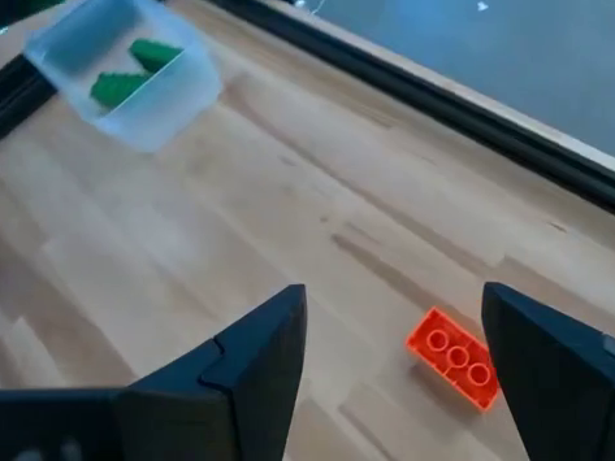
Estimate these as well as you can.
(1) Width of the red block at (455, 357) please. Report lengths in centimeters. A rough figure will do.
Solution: 3 cm
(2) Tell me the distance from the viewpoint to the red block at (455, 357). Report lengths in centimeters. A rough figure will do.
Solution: 27 cm
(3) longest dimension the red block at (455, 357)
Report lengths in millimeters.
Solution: 62 mm
